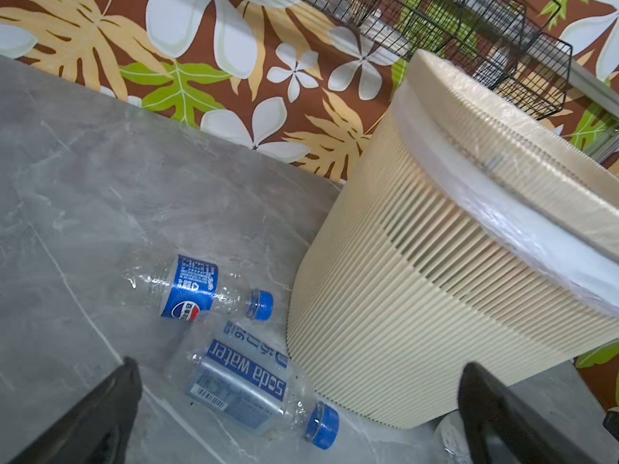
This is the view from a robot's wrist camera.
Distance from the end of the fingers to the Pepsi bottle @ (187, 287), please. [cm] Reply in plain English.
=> The separation between the fingertips and the Pepsi bottle @ (187, 287) measures 24.0 cm.
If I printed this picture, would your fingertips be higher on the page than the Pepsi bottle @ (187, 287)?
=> No.
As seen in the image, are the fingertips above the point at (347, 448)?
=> Yes.
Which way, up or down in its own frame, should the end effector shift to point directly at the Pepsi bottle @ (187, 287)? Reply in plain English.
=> In the end effector's frame, pointing straight at the Pepsi bottle @ (187, 287) requires the gripper to move down.
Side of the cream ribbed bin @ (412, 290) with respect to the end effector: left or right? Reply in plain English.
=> To bring the tool in line with the cream ribbed bin @ (412, 290), nudge it right.
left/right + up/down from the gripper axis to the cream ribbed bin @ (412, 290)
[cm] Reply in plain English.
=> The alignment correction needed for the cream ribbed bin @ (412, 290) in the gripper's frame is 8.9 cm right and 7.7 cm down.
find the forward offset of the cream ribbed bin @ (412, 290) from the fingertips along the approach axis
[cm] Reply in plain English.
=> Depth-wise, along the approach, the cream ribbed bin @ (412, 290) lies in front of the fingers by 12.6 cm.
